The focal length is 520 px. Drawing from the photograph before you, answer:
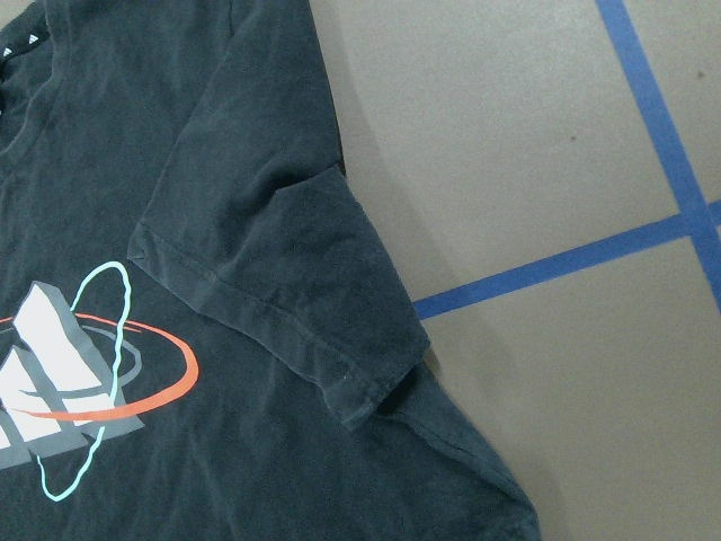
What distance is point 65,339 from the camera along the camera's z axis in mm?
337

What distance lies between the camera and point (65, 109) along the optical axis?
1.118 feet

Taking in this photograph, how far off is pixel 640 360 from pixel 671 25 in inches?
5.66

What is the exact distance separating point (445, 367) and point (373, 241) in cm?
7.1

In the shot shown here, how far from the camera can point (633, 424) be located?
22.2cm

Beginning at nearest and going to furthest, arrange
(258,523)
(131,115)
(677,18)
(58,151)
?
(677,18) < (258,523) < (131,115) < (58,151)

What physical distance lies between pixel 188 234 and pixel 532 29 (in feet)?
0.676

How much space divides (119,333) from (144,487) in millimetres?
93

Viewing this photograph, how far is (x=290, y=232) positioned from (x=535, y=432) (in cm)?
14.9

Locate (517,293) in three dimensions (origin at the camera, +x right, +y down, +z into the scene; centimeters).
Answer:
(7.2, 1.1, 24.1)

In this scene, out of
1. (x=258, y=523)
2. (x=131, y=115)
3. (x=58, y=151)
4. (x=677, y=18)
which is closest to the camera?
(x=677, y=18)

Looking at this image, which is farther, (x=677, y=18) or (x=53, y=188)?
(x=53, y=188)

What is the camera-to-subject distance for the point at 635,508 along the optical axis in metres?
0.221

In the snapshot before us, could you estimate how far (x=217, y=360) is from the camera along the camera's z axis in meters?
0.293

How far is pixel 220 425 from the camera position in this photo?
0.951 feet

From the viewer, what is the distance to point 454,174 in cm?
25.4

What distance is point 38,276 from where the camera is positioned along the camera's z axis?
34.7cm

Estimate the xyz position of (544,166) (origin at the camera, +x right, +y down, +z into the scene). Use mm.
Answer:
(84, -47, 239)

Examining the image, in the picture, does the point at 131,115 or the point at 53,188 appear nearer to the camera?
the point at 131,115

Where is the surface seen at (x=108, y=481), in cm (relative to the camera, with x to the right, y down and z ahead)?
(-15.6, 13.1, 32.1)

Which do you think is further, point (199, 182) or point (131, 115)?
point (131, 115)

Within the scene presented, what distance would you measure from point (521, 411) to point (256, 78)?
218mm

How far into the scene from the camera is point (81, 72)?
1.109ft
